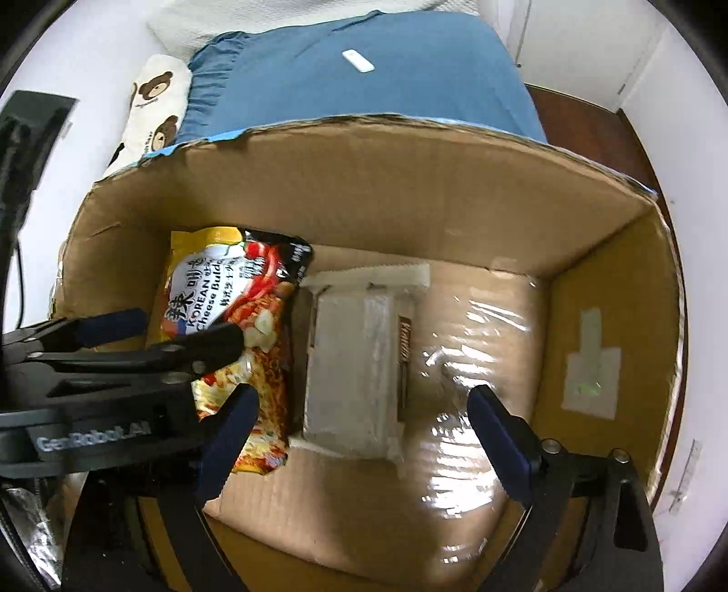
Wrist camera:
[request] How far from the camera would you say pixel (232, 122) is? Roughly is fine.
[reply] 0.63 m
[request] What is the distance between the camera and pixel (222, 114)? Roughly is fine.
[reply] 0.64 m
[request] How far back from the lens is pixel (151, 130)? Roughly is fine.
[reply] 0.62 m
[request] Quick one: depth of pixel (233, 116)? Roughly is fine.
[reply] 0.63 m
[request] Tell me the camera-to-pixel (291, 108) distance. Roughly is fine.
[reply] 0.60 m
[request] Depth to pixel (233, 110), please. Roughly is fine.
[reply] 0.64 m
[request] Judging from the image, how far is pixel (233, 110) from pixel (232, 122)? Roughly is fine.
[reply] 0.06 m
